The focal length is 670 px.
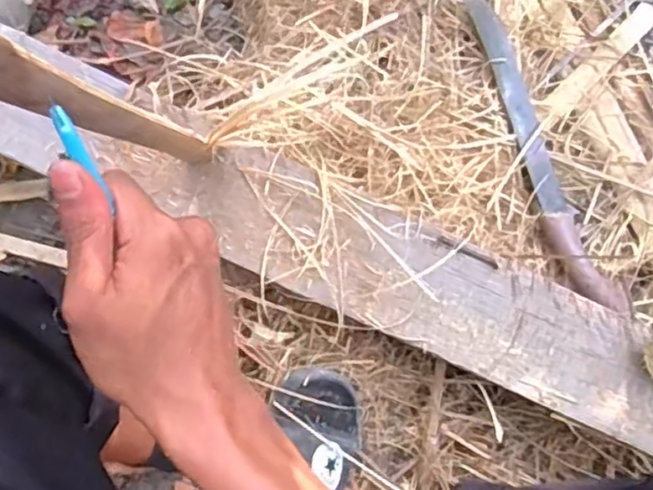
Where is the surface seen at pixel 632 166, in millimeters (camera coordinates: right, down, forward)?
(356, -91, 761)

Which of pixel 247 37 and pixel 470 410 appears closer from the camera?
pixel 470 410

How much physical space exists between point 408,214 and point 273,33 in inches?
11.13

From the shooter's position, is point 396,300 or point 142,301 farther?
point 396,300

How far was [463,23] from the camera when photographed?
2.655 ft

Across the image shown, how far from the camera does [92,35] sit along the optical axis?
0.848m

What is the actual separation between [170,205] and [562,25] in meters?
0.538

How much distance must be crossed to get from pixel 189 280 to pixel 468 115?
53.8 centimetres

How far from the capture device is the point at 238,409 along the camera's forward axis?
30.2 cm

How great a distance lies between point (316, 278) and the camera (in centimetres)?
60.5

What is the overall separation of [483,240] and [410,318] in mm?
178

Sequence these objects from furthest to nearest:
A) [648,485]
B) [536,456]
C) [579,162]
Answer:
[579,162]
[536,456]
[648,485]

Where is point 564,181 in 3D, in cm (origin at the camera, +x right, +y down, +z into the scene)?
(27.7, -7.4, 76.4)

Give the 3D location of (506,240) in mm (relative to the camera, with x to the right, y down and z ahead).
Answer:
(199, -6, 731)

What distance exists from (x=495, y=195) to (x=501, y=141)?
0.068 m

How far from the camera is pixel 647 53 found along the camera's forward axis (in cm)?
81.5

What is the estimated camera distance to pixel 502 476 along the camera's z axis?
681mm

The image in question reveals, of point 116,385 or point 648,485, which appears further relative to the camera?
point 648,485

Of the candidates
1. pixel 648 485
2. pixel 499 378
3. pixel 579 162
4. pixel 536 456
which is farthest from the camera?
pixel 579 162

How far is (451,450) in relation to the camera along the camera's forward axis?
689 millimetres

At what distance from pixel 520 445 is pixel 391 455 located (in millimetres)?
133

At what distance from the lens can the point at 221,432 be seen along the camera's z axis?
0.292m

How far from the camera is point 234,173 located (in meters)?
0.624
